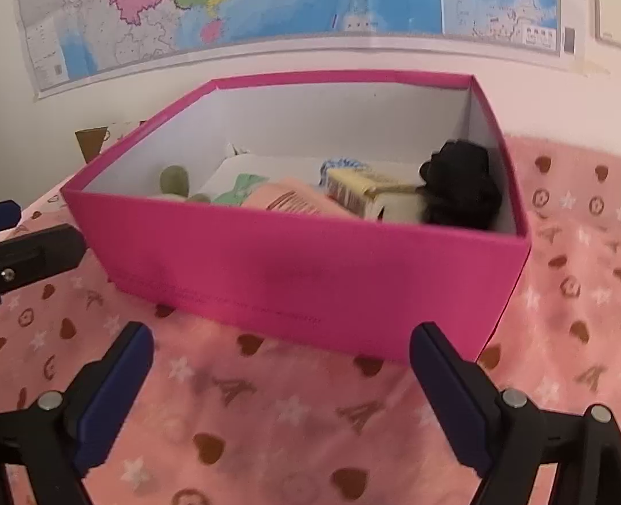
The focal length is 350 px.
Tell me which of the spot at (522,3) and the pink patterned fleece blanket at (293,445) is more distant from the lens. Of the spot at (522,3) and the pink patterned fleece blanket at (293,445), the one sitting further away is the spot at (522,3).
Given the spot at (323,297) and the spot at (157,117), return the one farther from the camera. Between the spot at (323,297) and the spot at (157,117), the object deeper in the scene is the spot at (157,117).
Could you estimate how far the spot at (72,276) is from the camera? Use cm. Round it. The spot at (72,276) sits 29 centimetres from the camera.
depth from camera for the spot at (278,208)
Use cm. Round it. The picture puts the spot at (278,208) at a depth of 23 centimetres.
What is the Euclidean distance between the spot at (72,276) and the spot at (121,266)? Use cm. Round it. The spot at (121,266) lies at a distance from the spot at (72,276) of about 10 centimetres.
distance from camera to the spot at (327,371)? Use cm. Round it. The estimated depth of the spot at (327,371) from the camera is 20 centimetres.
